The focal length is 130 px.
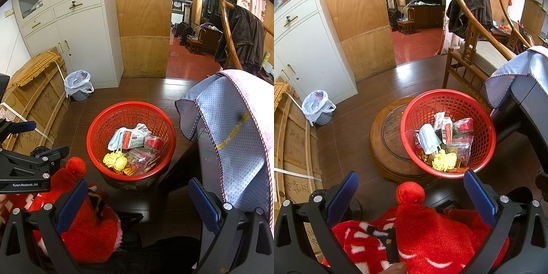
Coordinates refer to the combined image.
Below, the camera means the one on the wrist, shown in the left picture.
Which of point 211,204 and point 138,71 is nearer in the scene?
point 211,204

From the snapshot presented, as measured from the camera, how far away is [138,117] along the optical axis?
1.180ft

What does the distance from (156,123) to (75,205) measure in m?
0.303

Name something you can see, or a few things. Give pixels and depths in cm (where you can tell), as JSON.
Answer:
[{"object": "bag-lined bin", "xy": [79, 86], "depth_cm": 95.8}, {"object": "white cabinet", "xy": [79, 38]}, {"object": "dotted cloth", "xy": [233, 131], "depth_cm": 10.0}]

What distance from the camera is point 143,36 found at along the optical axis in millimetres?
959

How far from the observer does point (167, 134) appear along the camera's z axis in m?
0.320

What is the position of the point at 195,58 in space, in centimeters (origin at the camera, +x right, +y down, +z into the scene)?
(107.2, -147.9, 192.2)

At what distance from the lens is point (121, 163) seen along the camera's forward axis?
0.925ft

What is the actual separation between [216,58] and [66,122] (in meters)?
1.187

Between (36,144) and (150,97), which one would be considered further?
(150,97)

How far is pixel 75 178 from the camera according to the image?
0.218 meters

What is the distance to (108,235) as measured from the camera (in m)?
0.178

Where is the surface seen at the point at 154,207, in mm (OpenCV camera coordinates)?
(99, 404, 670)

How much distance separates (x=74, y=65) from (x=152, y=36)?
75.5cm

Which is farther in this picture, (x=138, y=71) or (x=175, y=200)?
(x=138, y=71)

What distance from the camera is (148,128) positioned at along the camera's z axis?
38.1 cm

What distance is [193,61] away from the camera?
1835mm

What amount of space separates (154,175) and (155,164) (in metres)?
0.066
